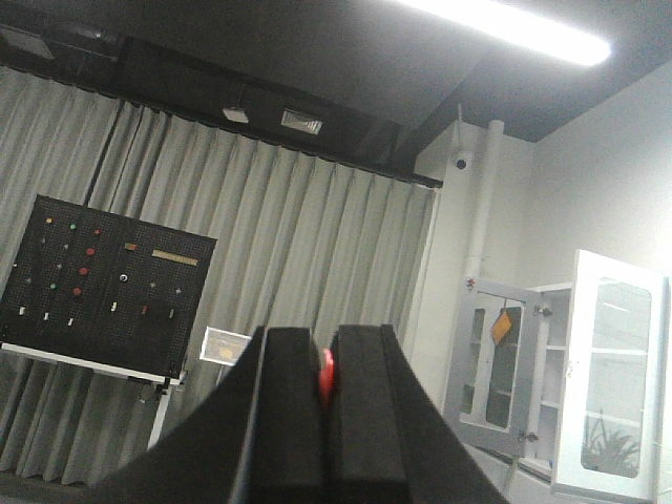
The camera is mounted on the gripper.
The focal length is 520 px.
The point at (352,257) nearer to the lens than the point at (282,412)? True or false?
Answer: false
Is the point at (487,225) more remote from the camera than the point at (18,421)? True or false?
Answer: true
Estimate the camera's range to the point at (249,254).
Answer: 370 cm
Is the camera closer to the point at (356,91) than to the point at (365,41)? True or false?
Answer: false
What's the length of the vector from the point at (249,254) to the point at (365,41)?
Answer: 166 cm
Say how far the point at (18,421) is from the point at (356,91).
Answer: 294 cm
